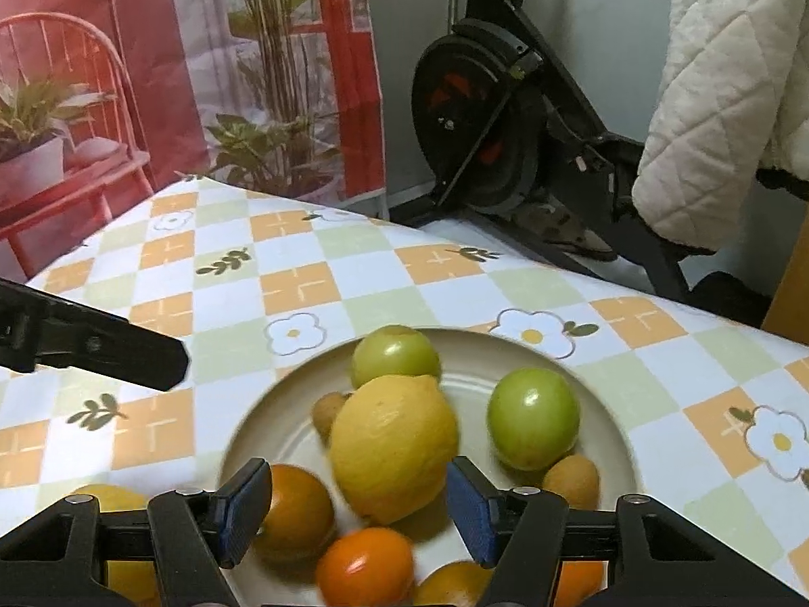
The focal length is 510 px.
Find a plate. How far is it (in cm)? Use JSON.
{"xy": [278, 431], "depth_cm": 26.4}
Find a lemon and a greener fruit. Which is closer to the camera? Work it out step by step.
Lemon: at (394, 434), depth ≈ 19.8 cm
Greener fruit: at (534, 413), depth ≈ 21.8 cm
Comparison: 19.8 < 21.8
Answer: lemon
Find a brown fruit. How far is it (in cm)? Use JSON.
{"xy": [575, 476], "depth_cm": 20.6}
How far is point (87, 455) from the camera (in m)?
0.28
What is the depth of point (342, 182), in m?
1.09
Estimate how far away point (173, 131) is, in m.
0.84
